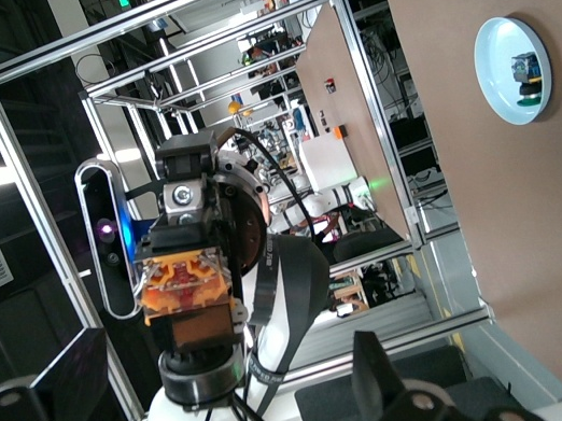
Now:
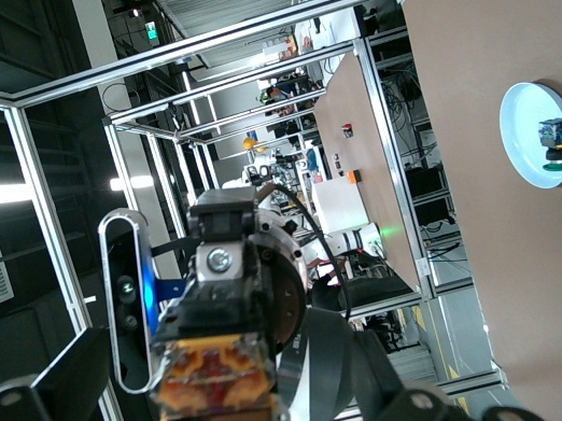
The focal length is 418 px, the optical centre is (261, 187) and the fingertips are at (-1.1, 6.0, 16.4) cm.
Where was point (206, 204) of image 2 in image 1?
[168, 149]
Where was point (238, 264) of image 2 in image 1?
[199, 197]
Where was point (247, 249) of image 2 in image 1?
[208, 185]
